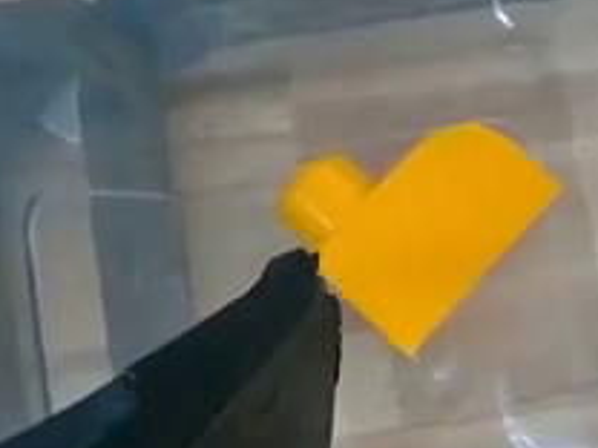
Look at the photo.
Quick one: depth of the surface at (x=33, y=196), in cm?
approx. 33.6 cm
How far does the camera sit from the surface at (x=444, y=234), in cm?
approx. 25.7 cm
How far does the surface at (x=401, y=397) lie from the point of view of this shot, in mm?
approx. 322 mm
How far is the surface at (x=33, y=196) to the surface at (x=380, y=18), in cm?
approx. 13.2 cm
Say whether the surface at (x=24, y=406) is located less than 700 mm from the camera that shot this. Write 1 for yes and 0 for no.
1
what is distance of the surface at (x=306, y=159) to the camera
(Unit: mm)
approx. 330 mm
